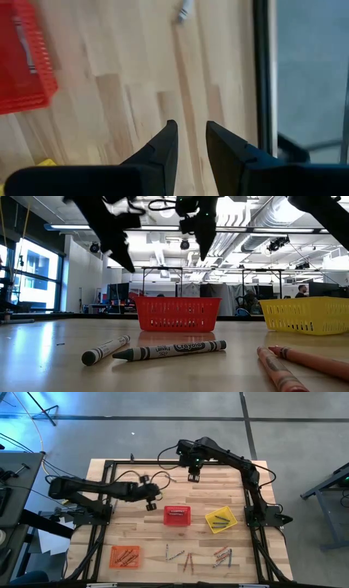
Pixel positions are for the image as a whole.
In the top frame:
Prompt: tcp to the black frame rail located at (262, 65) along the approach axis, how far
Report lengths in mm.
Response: Approximately 212 millimetres

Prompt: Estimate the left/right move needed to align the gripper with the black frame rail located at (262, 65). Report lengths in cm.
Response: 13.6 centimetres to the right

